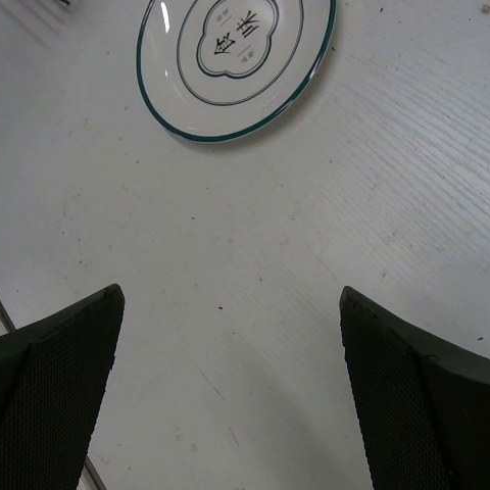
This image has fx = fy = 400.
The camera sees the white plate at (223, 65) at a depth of thirty-three centimetres.
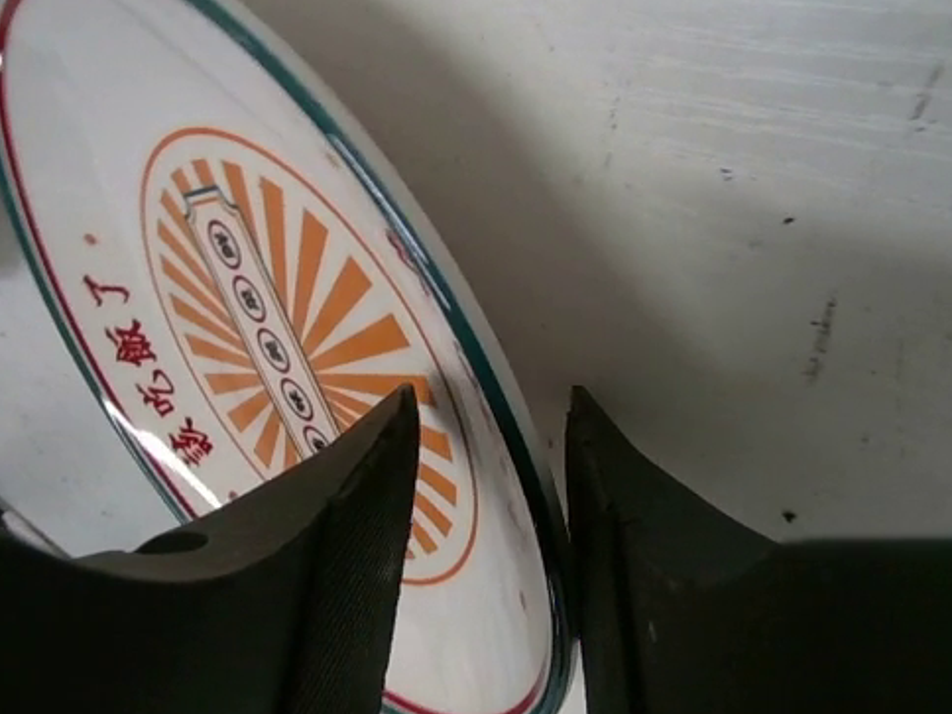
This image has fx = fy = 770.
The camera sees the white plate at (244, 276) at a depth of eighteen centimetres.
